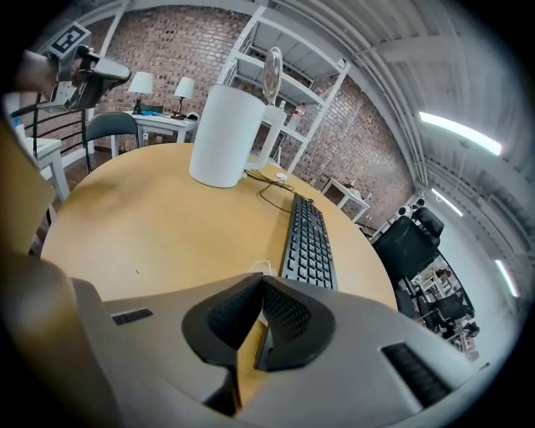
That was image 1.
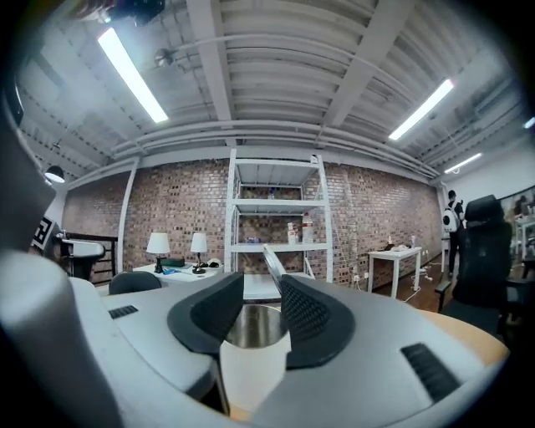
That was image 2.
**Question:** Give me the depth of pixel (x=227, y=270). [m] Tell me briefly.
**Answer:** Maybe 0.973 m.

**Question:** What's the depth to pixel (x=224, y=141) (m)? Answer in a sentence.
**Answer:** It's about 1.966 m away.

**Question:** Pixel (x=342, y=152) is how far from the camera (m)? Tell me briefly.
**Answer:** 2.047 m.

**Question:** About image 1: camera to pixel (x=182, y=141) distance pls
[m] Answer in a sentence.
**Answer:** Pixel (x=182, y=141) sits about 0.872 m away.

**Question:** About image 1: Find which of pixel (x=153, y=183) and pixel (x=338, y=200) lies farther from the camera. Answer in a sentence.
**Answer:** Pixel (x=338, y=200) is more distant.

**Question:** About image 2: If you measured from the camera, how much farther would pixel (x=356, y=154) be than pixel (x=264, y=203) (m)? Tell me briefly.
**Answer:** 0.942 m farther.

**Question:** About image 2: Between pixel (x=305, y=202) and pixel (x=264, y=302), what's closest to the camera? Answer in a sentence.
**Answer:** Pixel (x=305, y=202) sits closer.

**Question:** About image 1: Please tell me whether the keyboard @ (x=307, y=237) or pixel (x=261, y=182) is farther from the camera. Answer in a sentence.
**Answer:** The more distant is pixel (x=261, y=182).

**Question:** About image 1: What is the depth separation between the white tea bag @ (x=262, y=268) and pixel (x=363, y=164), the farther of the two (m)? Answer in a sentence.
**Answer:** Pixel (x=363, y=164) is farther by 1.907 m.

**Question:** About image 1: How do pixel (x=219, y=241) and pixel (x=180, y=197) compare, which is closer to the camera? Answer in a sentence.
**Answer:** The nearer one is pixel (x=219, y=241).

